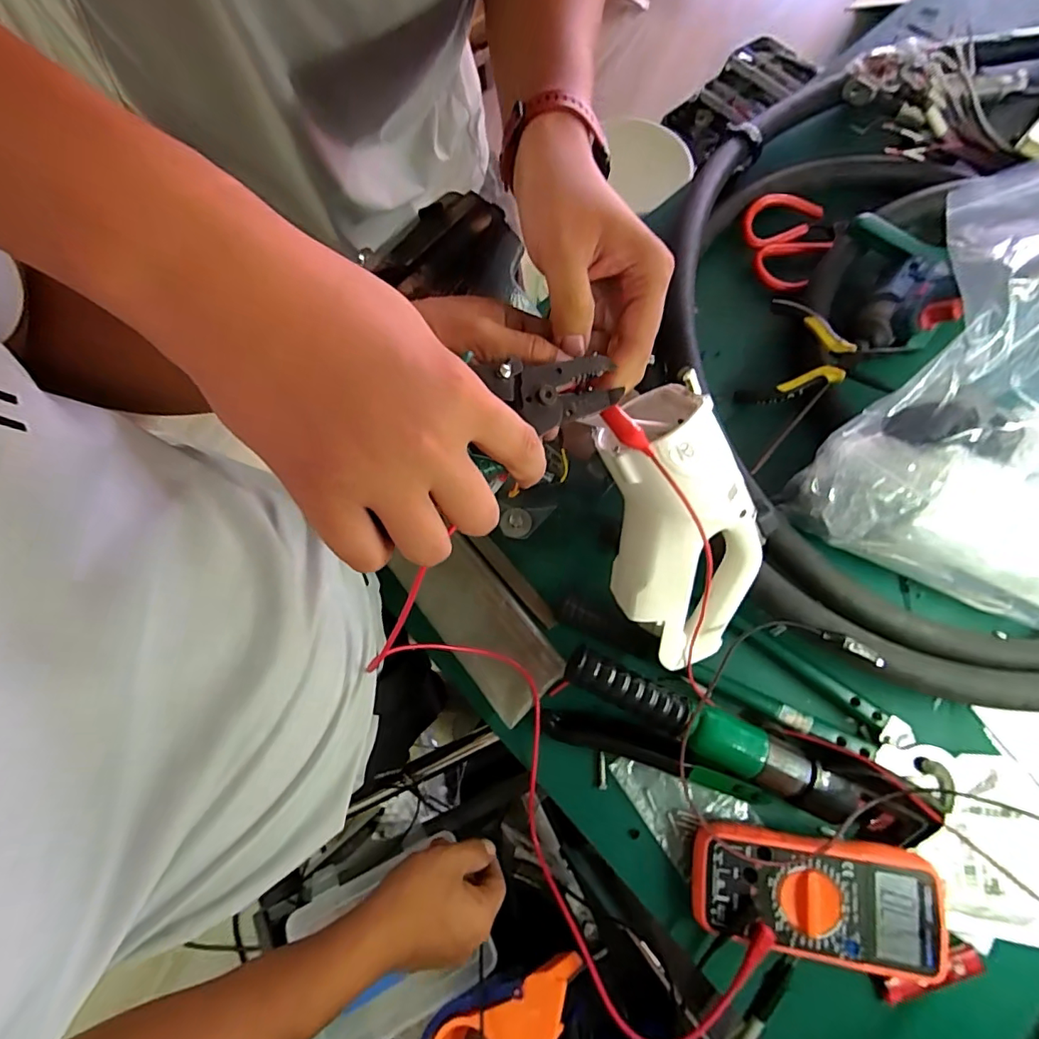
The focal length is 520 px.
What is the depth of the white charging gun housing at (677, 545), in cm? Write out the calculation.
Edge pixels: (652, 389), (704, 659)
Actual span parallel to the image plane ≈ 21.3 cm
Span in the image = √((704 − 652)² + (659 − 389)²) = 275 px
Distance from the camera = focal length × actual span ÷ span in the image = 520 × 21.3 ÷ 275 = 40.3 cm
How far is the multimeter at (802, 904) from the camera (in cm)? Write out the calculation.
Edge pixels: (690, 876), (946, 927)
Actual span parallel to the image plane ≈ 20.1 cm
Span in the image = √((946 − 690)² + (927 − 876)²) = 261 px
Distance from the camera = focal length × actual span ÷ span in the image = 520 × 20.1 ÷ 261 = 40.0 cm
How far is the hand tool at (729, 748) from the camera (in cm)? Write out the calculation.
Edge pixels: (568, 660), (933, 833)
Actual span parallel to the image plane ≈ 32.4 cm
Span in the image = √((933 − 568)² + (833 − 660)²) = 404 px
Distance from the camera = focal length × actual span ÷ span in the image = 520 × 32.4 ÷ 404 = 41.7 cm
